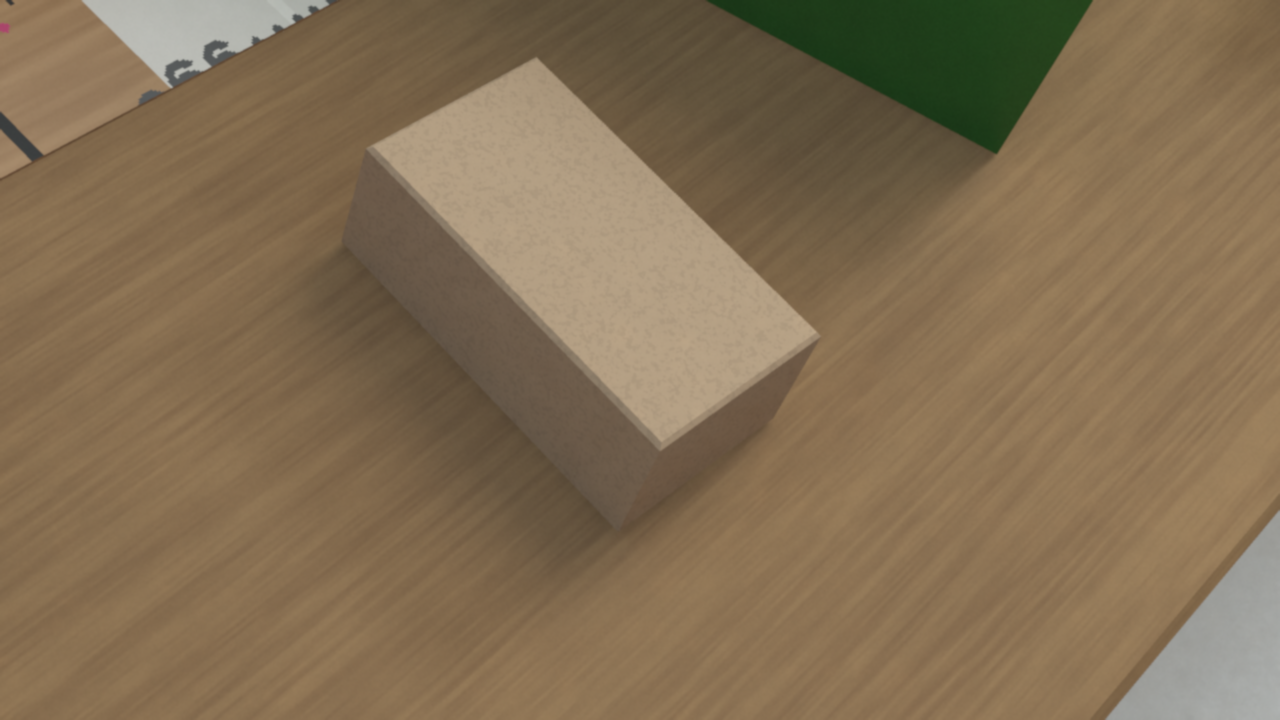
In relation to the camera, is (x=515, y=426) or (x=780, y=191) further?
(x=780, y=191)

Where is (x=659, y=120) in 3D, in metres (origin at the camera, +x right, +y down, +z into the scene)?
(0.004, -0.044, 0.401)

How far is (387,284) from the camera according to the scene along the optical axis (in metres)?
0.360

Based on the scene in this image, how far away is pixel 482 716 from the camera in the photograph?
1.057ft

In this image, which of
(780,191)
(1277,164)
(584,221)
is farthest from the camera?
(1277,164)

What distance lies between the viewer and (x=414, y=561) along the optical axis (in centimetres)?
33.4

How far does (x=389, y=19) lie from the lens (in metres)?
0.397

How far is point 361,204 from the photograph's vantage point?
1.161 feet

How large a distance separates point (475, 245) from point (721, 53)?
0.315ft

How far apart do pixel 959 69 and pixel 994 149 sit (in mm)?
19

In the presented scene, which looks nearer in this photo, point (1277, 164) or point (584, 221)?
point (584, 221)

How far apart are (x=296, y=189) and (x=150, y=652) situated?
0.298 ft

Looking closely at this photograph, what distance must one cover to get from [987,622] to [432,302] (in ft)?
0.344

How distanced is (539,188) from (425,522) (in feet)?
0.186

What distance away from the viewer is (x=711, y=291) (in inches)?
13.64

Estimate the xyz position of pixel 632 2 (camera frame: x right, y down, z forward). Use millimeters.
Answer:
(-1, -69, 417)

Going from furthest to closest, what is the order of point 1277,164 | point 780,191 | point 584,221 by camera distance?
1. point 1277,164
2. point 780,191
3. point 584,221

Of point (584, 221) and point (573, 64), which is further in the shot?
point (573, 64)

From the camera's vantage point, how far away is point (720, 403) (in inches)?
13.17

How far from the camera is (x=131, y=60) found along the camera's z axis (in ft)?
1.227

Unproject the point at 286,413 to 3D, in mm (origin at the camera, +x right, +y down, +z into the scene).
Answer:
(-56, 8, 343)

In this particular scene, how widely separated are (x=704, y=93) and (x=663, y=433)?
3.98 inches

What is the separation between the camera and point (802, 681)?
341 mm
